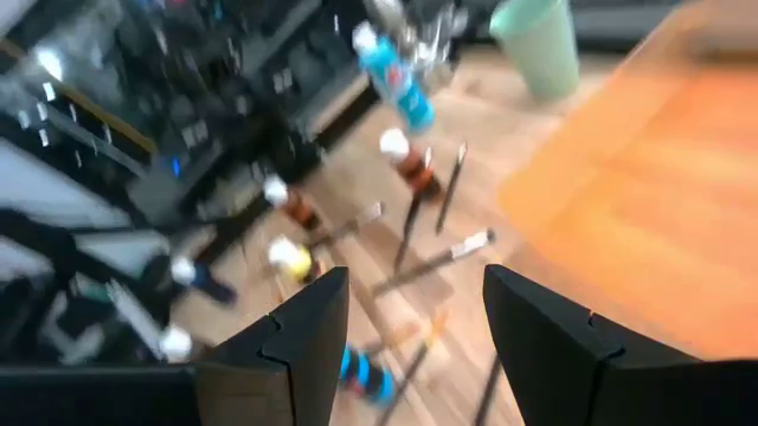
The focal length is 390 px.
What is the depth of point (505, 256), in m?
0.363
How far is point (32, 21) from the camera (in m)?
2.533
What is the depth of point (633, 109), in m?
0.355
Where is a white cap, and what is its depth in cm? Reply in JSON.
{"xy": [393, 142], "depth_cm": 42.0}
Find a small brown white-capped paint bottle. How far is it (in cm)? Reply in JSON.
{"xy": [286, 199], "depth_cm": 54.2}
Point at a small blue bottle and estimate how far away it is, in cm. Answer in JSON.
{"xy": [393, 81], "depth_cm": 54.0}
